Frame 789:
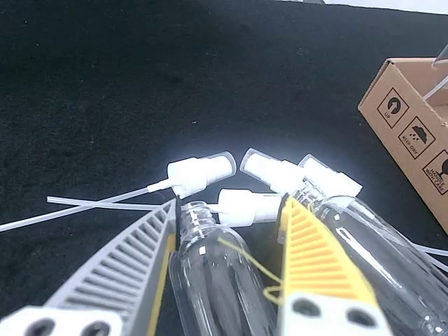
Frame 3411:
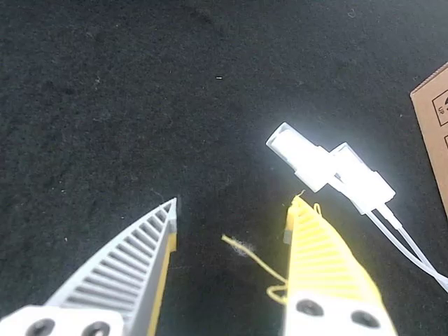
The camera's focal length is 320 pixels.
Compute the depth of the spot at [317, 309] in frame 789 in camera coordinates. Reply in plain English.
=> Approximately 0.075m.
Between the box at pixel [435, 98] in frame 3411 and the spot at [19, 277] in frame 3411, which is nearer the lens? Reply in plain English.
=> The closer one is the spot at [19, 277] in frame 3411.
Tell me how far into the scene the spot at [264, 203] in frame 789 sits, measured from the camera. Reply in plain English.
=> Roughly 0.196m from the viewpoint.
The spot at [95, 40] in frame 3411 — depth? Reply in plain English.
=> The depth is 0.194m.
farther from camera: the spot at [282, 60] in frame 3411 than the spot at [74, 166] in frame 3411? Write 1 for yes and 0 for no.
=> 1
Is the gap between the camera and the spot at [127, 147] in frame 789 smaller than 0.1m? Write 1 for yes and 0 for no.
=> 0
